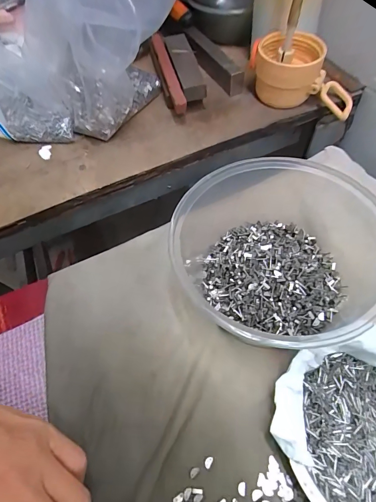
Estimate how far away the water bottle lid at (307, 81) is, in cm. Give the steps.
Edges: (256, 95), (350, 95)
Real size: about 9.5 cm
Size in the image = 350 - 256 = 94 px
Focal length: about 320 px
Depth = focal length * real size / size in the image = 320 * 9.5 / 94 = 32.3 cm
